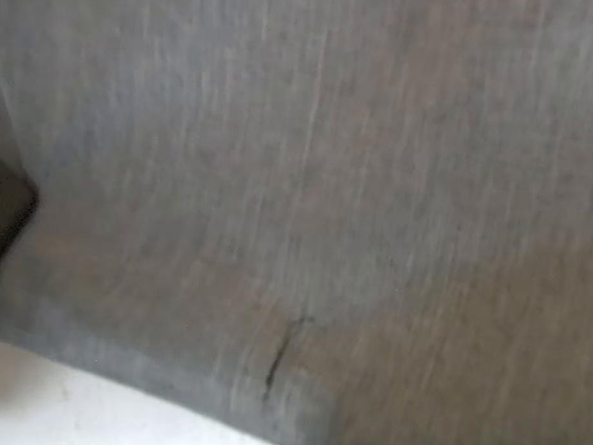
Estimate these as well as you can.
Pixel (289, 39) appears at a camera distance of 4.4 in.
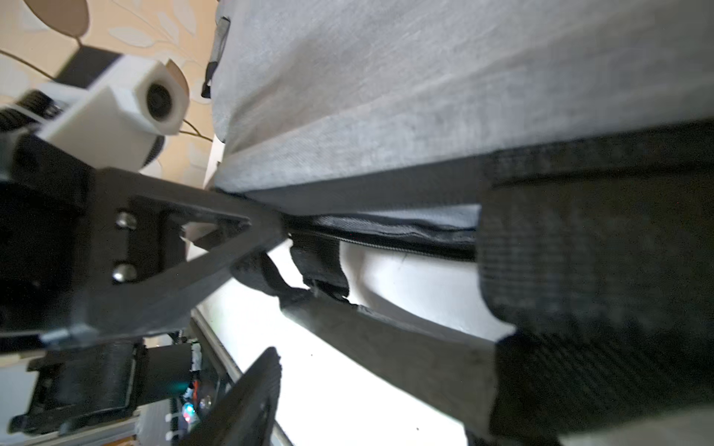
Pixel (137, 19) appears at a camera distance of 20.1 in.
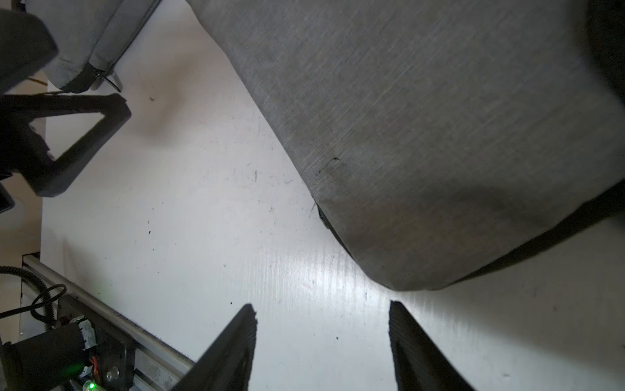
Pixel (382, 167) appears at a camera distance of 4.8 in.
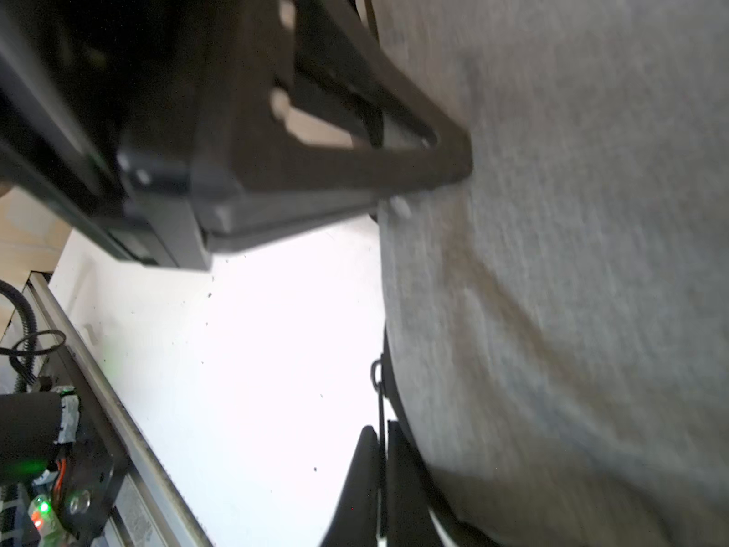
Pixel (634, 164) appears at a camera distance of 3.0 in.
